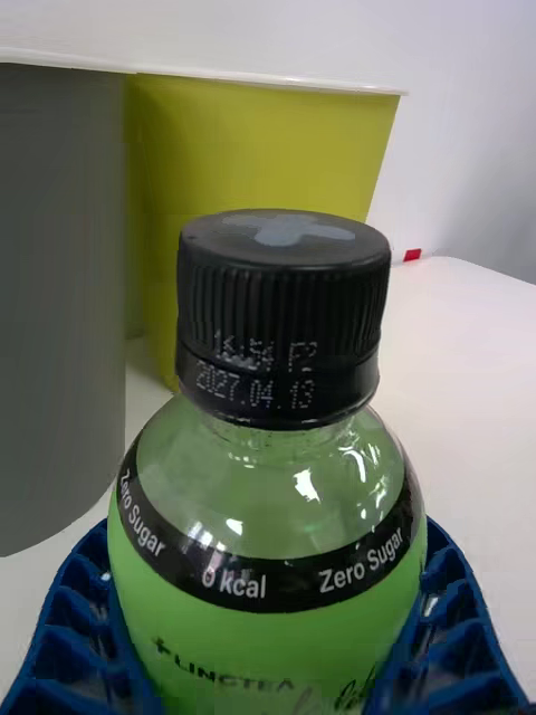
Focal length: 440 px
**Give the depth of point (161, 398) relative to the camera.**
14.3 inches

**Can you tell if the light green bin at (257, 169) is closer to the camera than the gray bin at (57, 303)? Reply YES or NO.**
NO

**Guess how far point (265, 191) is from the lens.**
9.6 inches

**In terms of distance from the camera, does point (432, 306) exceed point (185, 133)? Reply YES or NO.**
YES

